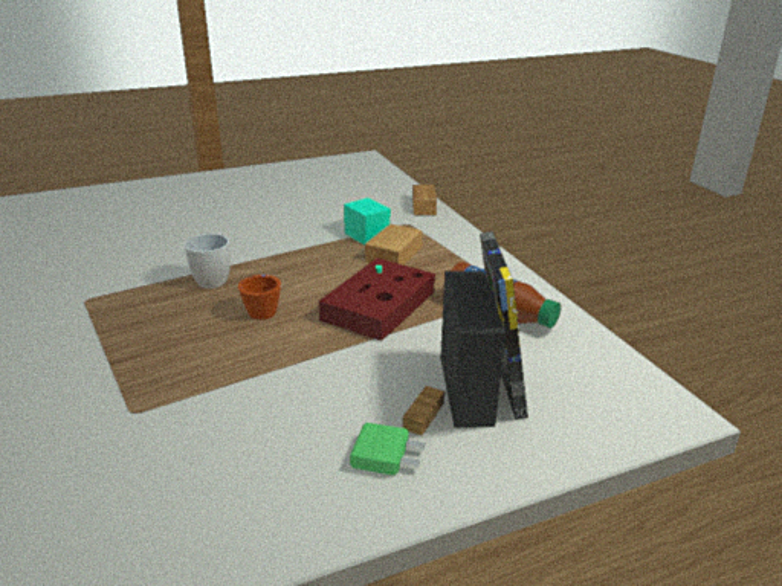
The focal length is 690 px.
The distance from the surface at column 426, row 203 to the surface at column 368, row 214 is 13.7 cm.
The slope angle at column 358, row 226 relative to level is 90°.
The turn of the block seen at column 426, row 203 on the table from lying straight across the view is 89°.
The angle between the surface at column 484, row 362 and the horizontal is 90°.
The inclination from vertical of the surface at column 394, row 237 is 90°.
